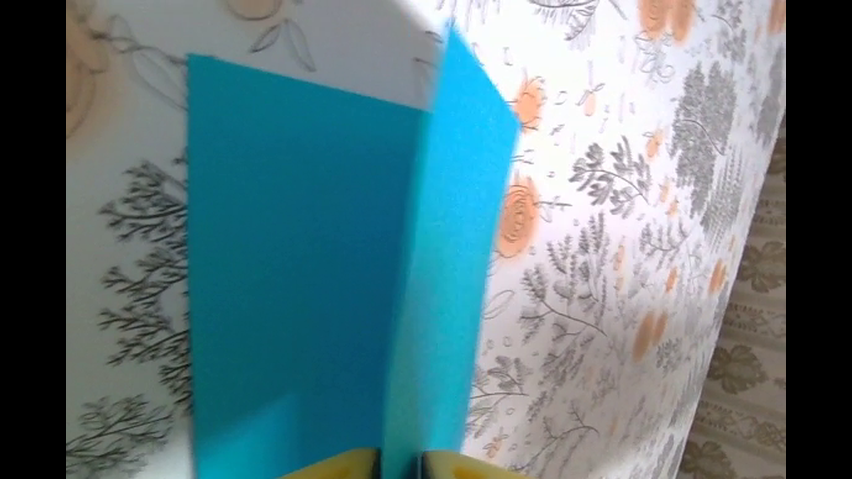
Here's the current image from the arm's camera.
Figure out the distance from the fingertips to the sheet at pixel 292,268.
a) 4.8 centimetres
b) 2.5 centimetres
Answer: a
